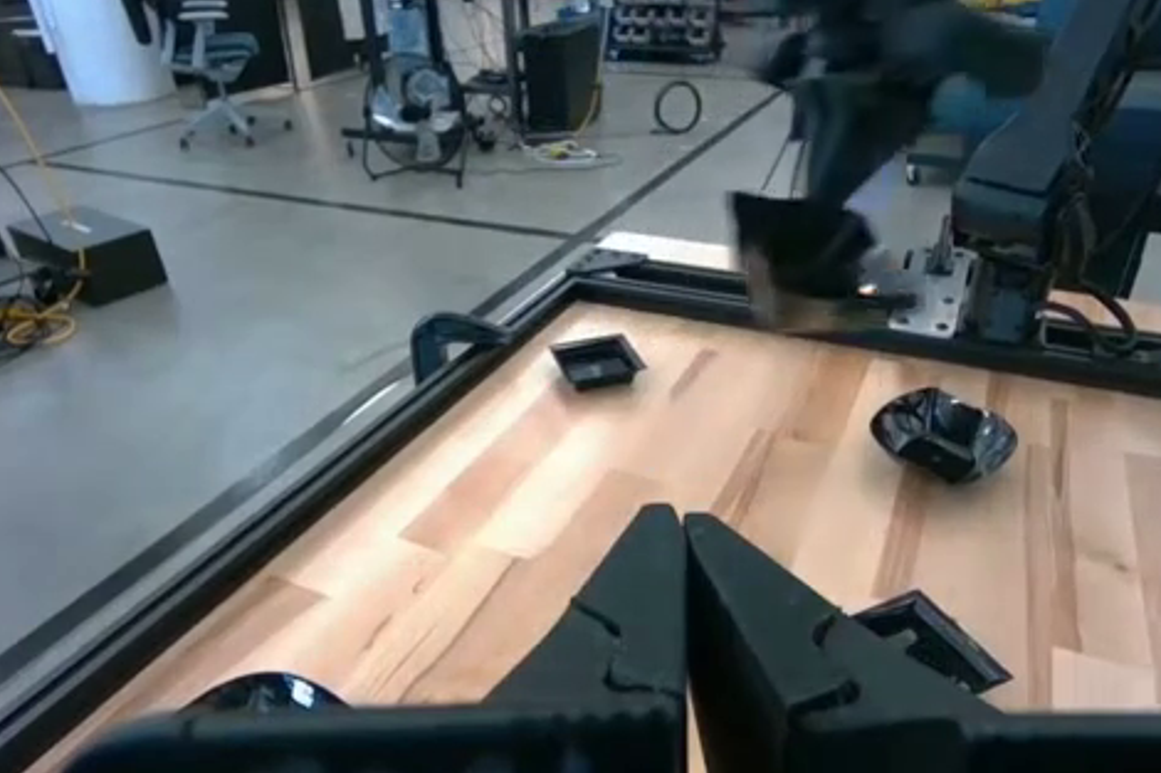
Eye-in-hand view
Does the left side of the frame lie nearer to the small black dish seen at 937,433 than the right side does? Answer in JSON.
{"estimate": "no"}
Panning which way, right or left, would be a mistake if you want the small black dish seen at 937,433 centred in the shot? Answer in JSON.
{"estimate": "left"}
